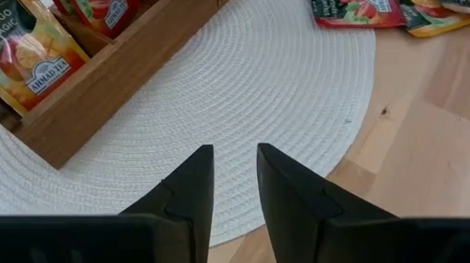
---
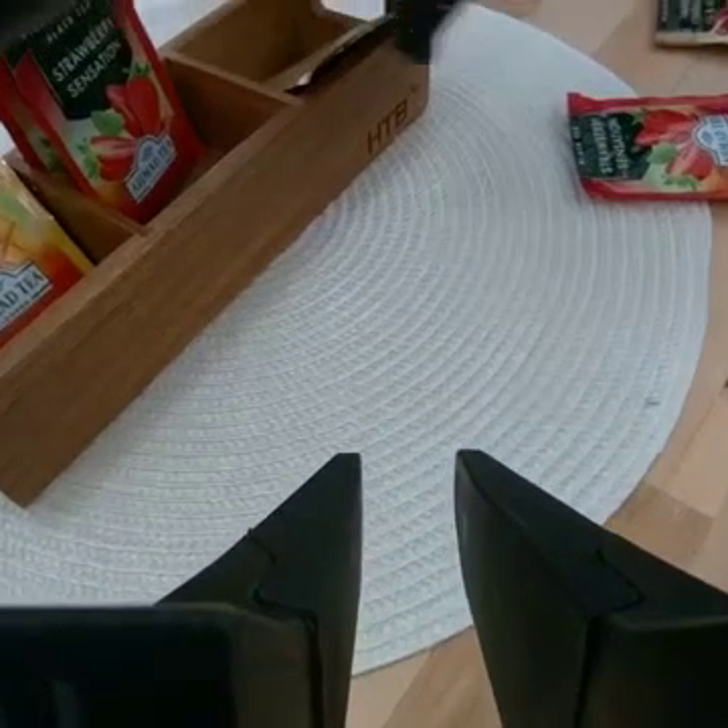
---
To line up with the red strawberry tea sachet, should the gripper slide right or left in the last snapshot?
right
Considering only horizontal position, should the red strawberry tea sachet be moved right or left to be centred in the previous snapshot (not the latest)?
left
